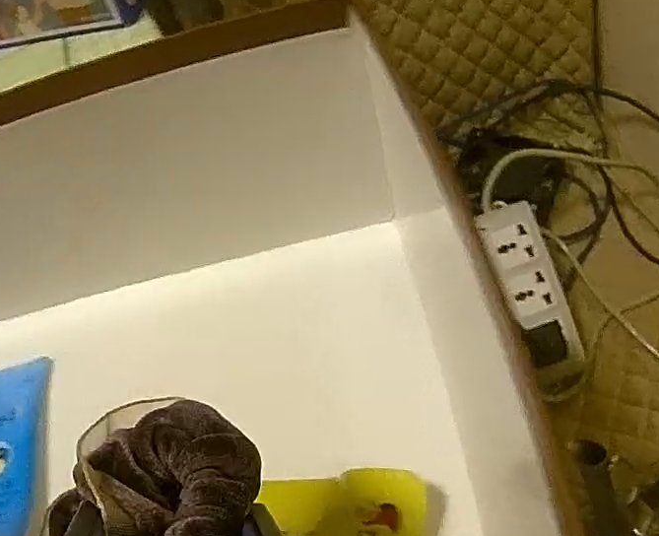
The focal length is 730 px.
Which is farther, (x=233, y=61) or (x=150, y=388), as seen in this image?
(x=150, y=388)

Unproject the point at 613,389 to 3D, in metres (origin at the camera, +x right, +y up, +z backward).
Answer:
(0.252, -0.098, -0.608)

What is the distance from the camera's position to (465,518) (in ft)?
0.788

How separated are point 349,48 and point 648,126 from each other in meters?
0.602

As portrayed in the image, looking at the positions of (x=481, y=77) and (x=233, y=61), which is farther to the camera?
(x=481, y=77)

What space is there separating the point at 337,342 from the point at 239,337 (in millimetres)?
41

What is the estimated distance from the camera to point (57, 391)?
0.982ft

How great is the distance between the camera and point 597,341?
0.641 metres

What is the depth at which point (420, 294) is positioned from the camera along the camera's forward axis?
303mm

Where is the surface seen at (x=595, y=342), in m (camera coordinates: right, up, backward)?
(0.244, -0.061, -0.639)

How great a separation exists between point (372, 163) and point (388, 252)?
0.041 m

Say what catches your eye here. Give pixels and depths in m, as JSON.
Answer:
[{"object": "box", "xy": [77, 196], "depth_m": 0.285}, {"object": "dark velvet scrunchie", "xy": [175, 482], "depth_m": 0.134}]

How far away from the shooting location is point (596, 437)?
0.585 meters

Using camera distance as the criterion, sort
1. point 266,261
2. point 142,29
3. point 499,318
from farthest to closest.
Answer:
point 142,29
point 266,261
point 499,318

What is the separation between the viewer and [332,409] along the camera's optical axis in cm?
27.8

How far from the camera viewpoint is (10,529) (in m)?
0.245

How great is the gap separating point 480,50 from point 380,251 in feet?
1.587

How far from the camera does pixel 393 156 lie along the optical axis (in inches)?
10.70
